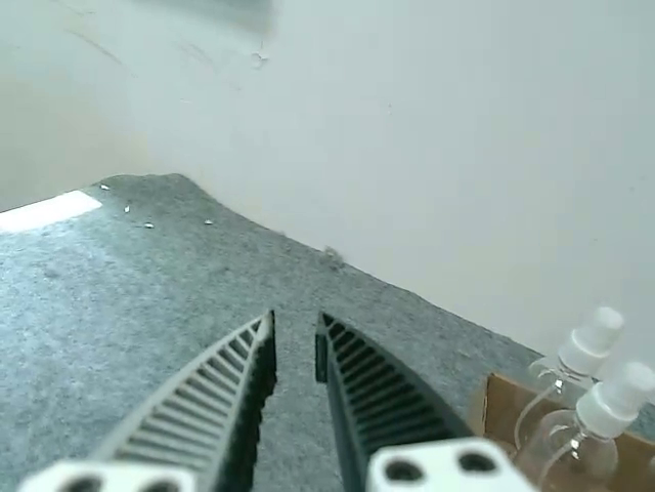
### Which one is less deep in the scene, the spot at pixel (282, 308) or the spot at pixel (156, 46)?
spot at pixel (282, 308)

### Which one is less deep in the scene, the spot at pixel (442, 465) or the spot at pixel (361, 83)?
spot at pixel (442, 465)

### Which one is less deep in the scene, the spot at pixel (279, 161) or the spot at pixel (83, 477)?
spot at pixel (83, 477)

